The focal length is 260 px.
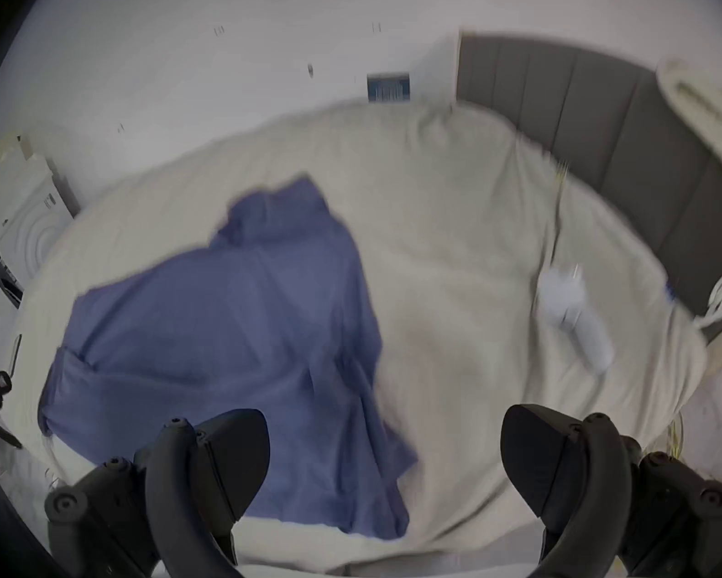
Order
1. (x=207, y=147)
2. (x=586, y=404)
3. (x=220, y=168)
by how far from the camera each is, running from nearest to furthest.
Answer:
(x=586, y=404), (x=220, y=168), (x=207, y=147)

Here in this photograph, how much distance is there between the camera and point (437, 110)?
683 millimetres

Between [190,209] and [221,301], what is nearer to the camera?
[221,301]

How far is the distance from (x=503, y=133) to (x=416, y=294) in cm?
54.1

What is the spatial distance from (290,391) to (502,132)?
713 millimetres

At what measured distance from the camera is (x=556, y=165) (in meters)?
0.384

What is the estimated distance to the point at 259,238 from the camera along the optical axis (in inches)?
14.35

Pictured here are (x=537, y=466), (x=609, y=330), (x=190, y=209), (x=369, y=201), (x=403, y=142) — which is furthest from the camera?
(x=403, y=142)

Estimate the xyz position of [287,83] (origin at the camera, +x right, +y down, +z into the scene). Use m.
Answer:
(-0.322, -0.827, 0.818)

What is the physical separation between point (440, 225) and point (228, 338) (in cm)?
31.7

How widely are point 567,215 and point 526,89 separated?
36.4cm

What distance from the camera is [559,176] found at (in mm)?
368

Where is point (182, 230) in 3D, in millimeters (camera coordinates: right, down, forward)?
(-353, -112, 429)

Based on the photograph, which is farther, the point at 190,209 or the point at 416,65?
the point at 416,65

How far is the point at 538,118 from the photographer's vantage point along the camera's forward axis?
1.318 feet

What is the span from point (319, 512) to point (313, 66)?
4.093 ft

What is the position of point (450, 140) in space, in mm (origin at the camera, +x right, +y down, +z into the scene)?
(206, -354, 527)

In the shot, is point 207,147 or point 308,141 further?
point 207,147

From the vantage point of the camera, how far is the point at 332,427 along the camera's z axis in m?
0.217

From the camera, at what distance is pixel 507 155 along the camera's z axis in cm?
45.0

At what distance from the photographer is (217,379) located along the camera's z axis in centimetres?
25.5

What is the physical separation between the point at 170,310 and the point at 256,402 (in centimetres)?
19.7

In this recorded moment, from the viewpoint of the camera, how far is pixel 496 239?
326 millimetres
